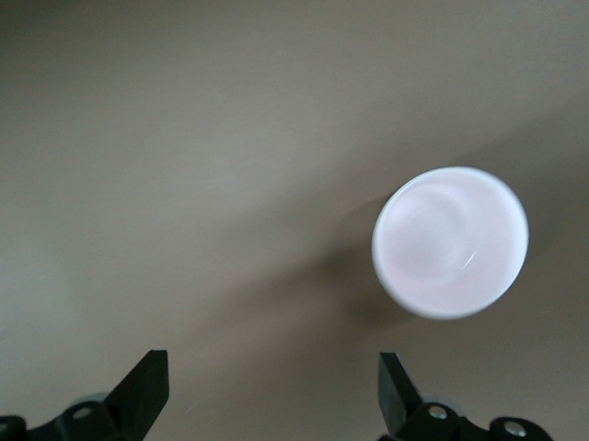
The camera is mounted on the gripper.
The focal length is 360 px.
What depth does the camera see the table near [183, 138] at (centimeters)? 31.8 centimeters
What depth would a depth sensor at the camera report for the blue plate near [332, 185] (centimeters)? I can't see the blue plate here.
